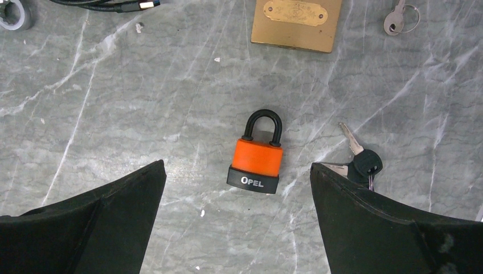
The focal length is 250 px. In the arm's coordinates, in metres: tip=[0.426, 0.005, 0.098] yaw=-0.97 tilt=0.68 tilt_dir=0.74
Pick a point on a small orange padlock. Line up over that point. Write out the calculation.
Small orange padlock: pixel (257, 157)
Spot straight below the gripper: (248, 141)
Offset right in the picture ≈ 0.007 m
Offset up in the picture ≈ -0.012 m
Picture right, in the arm's axes = (cos(yaw), sin(yaw)) = (cos(-0.97), sin(-0.97)) = (0.565, -0.825)
Picture up, in the arm's axes = (-sin(yaw), cos(yaw)) = (0.825, 0.565)
Move = offset right × picture right + offset up × picture up = 0.007 × (0.565, -0.825) + (-0.012) × (0.825, 0.565) = (-0.006, -0.013) m
Target = tip + move = (0.426, 0.005) + (-0.006, -0.013) = (0.420, -0.008) m
Distance to move = √((-0.006)² + (-0.013)²) = 0.014 m
Already lined up (within 0.02 m)? 0.014 < 0.02, so yes
